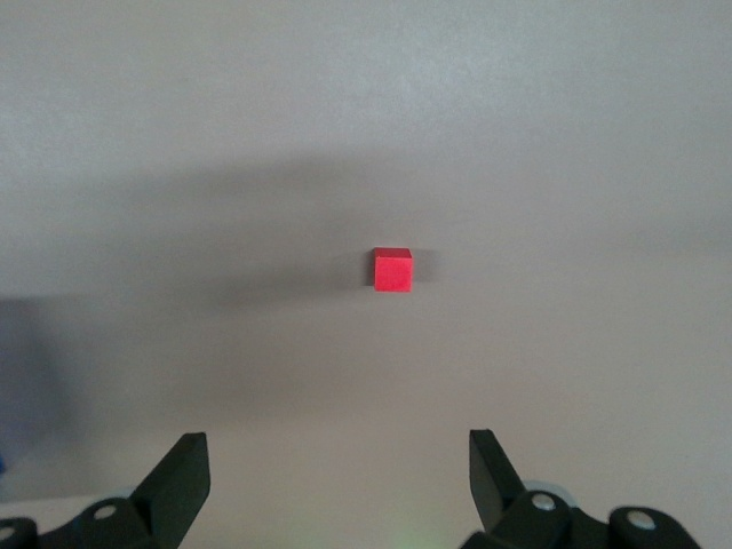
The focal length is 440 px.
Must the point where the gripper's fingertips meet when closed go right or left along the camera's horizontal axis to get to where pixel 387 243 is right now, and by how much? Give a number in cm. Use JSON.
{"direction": "right", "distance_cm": 3.0}

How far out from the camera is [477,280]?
46.7cm

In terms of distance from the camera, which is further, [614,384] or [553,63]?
[614,384]

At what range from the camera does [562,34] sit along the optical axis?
1.275ft

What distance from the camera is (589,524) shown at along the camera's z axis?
0.103 meters

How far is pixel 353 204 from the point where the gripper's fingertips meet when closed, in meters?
0.302

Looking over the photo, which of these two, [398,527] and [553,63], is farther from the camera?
[398,527]

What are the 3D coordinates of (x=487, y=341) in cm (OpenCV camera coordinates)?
(13.2, 7.2, 49.1)

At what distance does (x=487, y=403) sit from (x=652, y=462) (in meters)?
0.239

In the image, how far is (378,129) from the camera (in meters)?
0.413

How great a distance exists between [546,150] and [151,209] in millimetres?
387

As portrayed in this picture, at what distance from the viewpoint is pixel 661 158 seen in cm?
42.7

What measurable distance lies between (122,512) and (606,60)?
47.3cm

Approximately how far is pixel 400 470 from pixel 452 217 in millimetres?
321

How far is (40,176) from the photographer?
0.419 m

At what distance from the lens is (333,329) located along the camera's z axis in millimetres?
482

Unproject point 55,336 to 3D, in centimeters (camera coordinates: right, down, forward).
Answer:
(-34.0, 6.6, 47.5)

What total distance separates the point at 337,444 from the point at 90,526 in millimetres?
459

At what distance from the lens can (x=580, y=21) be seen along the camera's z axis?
385 millimetres

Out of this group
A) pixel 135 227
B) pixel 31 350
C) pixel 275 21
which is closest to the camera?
pixel 275 21

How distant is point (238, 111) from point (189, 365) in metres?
0.277

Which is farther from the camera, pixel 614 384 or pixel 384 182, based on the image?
pixel 614 384

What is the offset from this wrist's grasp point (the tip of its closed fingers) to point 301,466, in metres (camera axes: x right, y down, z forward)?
(-0.072, 0.174, 0.379)

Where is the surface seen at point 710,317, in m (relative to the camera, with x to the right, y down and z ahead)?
(0.380, 0.046, 0.487)

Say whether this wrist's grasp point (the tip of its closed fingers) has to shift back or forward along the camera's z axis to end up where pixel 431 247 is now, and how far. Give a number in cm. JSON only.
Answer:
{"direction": "forward", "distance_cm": 29.0}

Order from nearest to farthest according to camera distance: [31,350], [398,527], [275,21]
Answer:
1. [275,21]
2. [31,350]
3. [398,527]

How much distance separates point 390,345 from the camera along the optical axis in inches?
19.29
